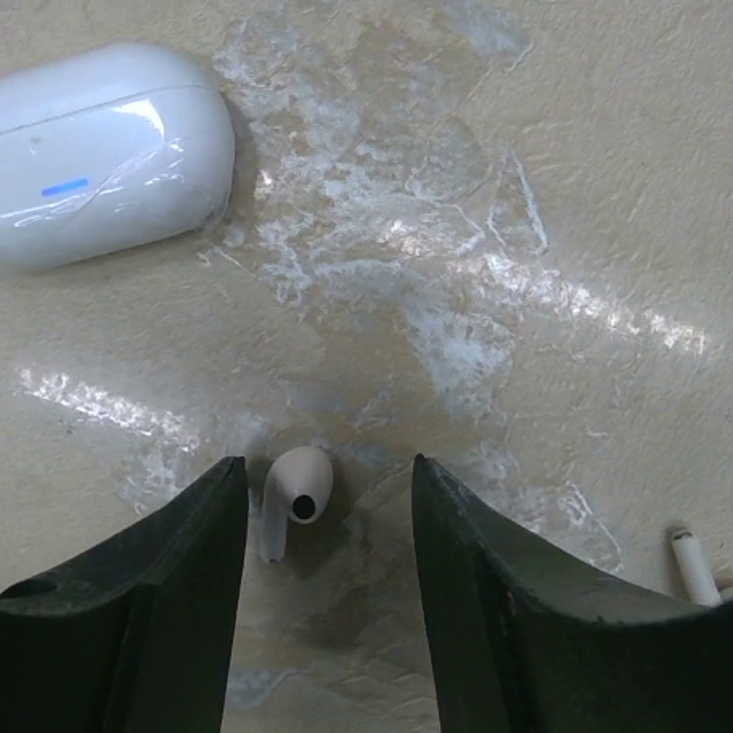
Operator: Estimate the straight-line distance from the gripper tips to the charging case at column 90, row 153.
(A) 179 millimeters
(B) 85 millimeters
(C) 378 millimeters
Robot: B
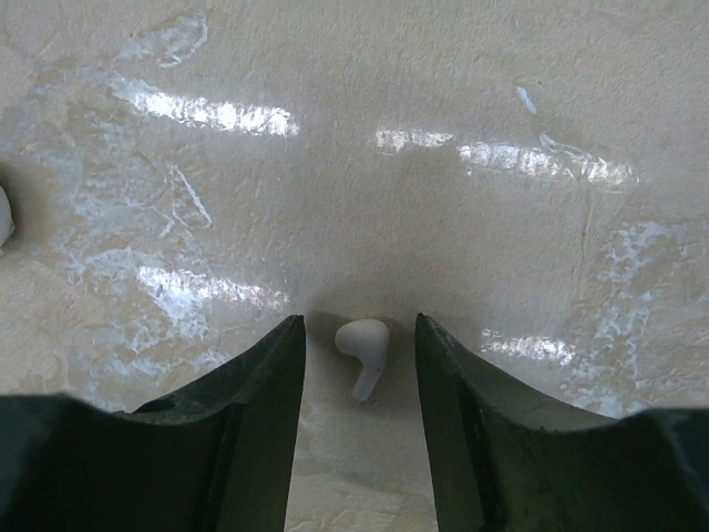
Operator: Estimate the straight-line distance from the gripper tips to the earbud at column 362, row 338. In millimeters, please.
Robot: 5 millimeters.
